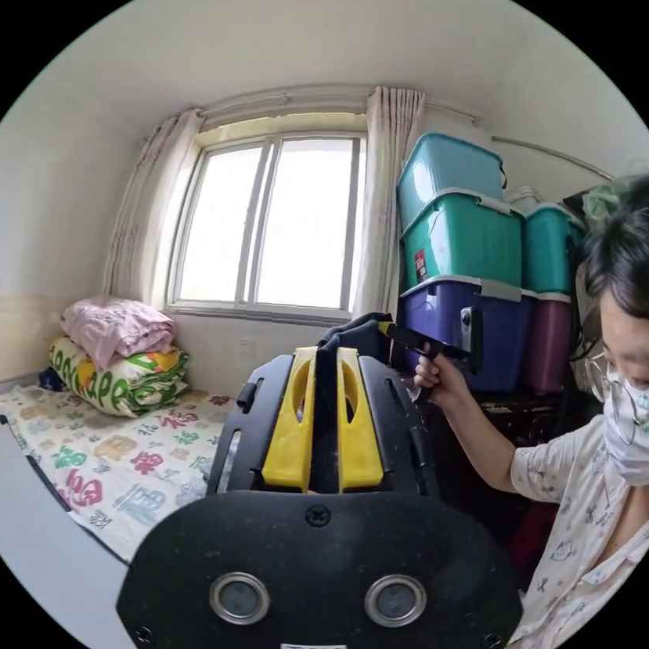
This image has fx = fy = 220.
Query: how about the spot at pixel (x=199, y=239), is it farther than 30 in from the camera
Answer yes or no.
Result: yes
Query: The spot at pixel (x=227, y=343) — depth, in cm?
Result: 133.4 cm
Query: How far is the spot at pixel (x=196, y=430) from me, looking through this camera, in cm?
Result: 85.5 cm
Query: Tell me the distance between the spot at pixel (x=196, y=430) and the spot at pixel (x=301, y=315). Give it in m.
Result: 0.886 m
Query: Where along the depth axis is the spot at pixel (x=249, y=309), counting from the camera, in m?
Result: 1.397 m
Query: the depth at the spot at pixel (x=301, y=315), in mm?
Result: 1373 mm
